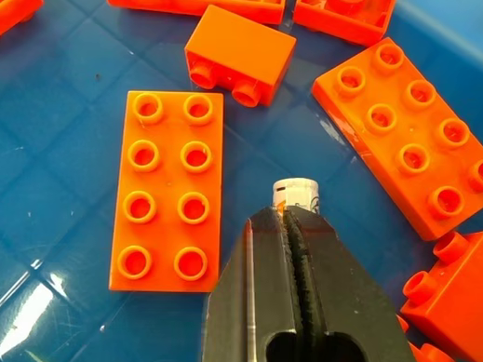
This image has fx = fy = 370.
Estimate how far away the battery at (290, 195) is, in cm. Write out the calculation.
Real size ≈ 1.4 cm
Edges: (273, 195), (318, 195)
Size in pixels = 318 − 273 = 45 px
Distance = focal length × real size ÷ size in pixels = 370 × 1.4 ÷ 45 = 11.5 cm
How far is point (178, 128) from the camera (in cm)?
11.5
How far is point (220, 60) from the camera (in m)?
0.12
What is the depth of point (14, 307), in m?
0.11
